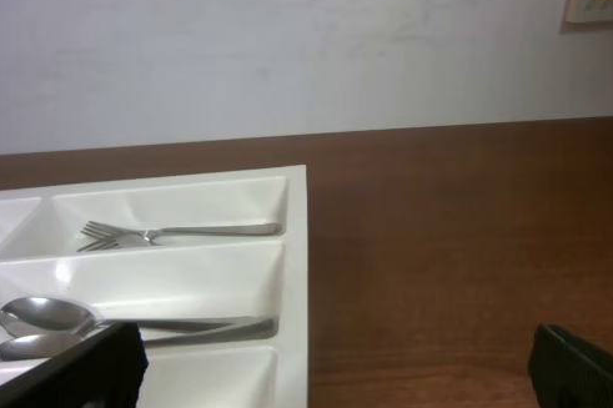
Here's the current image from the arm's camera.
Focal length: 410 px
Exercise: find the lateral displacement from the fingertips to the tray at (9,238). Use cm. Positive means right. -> -29.0
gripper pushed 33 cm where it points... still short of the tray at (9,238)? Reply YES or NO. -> NO
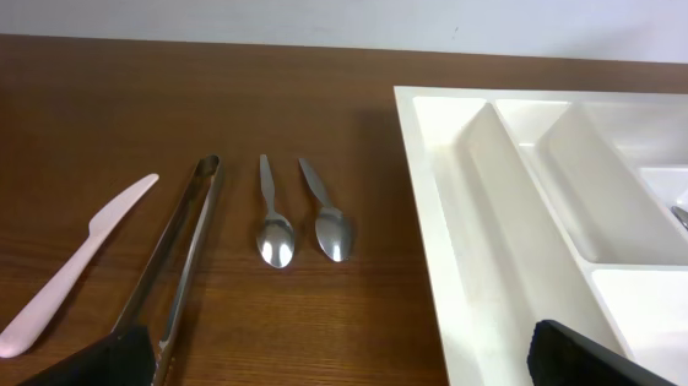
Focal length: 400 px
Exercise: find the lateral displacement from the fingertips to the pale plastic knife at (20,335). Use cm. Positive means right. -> -19.5
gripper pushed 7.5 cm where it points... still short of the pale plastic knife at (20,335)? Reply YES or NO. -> YES
